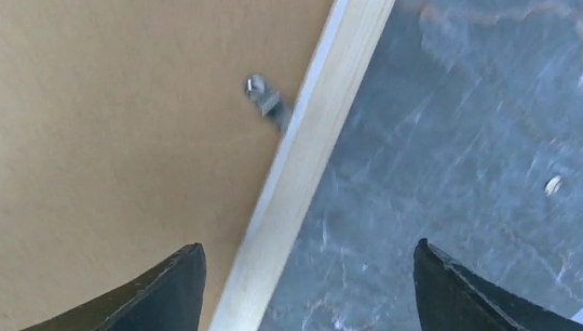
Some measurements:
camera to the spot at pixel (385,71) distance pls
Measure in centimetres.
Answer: About 17.7 cm.
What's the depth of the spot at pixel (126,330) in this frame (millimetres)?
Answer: The spot at pixel (126,330) sits about 85 mm away.
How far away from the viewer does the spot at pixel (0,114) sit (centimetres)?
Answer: Its depth is about 13.9 cm.
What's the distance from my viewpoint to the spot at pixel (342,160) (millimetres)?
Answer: The spot at pixel (342,160) sits about 184 mm away.
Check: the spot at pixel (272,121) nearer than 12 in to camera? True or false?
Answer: True.
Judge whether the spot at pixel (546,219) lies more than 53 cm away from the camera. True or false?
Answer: False.
